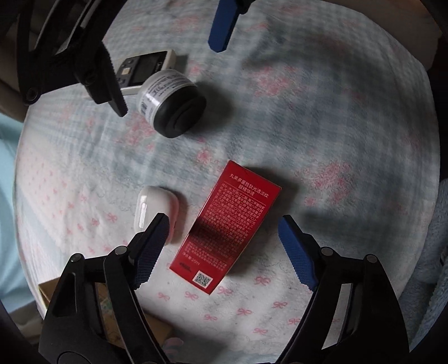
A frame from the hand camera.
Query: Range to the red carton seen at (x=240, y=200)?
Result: 4.6 inches
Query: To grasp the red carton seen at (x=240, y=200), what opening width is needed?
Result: 1.6 inches
